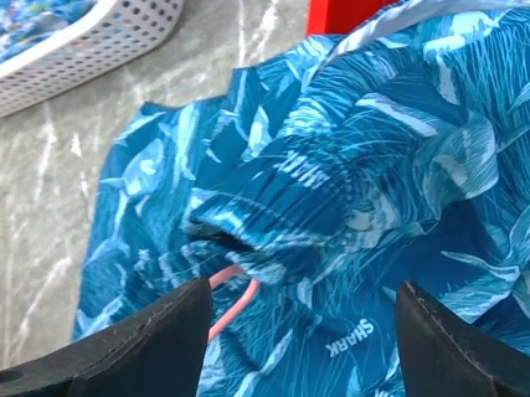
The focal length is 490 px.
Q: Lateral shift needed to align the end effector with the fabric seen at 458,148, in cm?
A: right: 5.8 cm
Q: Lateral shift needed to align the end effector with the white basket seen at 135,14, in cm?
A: left: 14.2 cm
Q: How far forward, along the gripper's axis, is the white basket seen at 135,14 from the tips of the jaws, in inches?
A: approx. 11.7 in
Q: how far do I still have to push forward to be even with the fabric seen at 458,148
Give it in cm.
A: approx. 6.1 cm
